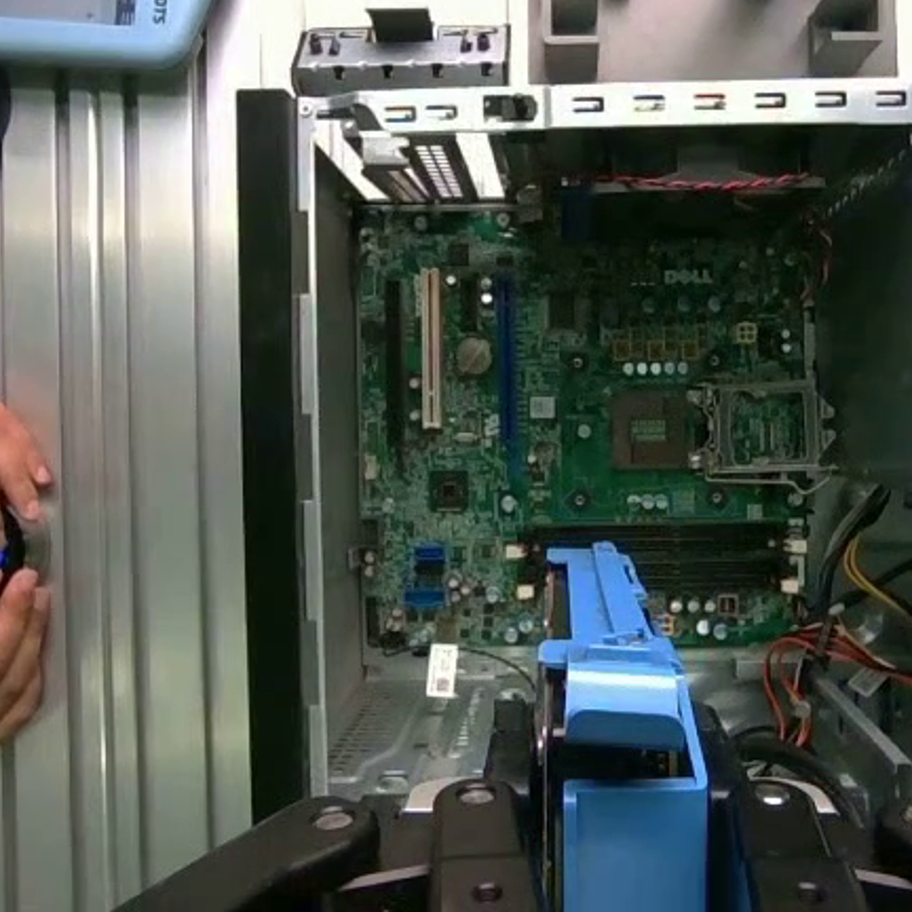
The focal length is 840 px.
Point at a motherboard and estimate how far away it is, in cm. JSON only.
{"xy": [573, 389], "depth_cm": 45.6}
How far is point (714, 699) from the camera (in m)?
0.467
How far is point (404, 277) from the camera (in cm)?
45.6
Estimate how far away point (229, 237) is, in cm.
47.7
